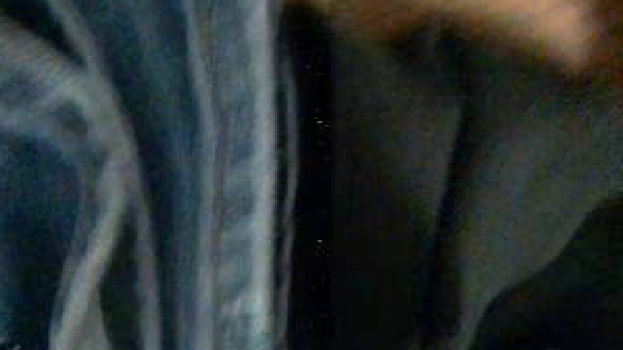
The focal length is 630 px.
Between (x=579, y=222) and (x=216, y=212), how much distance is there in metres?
0.073

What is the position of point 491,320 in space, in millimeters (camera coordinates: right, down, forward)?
(35, 29, 126)

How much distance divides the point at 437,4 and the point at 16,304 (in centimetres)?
9.5

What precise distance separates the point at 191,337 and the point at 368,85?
0.055 meters

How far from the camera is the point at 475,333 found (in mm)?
124

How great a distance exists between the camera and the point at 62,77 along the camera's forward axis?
0.337ft

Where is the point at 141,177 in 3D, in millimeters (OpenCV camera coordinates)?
(-30, 0, 109)

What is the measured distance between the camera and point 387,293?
0.119 meters

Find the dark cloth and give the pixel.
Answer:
(535,195)

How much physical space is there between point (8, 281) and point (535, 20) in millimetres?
110

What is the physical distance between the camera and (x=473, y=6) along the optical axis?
0.120 m

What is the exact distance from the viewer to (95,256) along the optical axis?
0.108m

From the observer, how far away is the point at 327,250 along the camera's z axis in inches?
4.58

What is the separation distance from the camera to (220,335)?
0.111 m

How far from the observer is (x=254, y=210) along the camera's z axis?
109mm
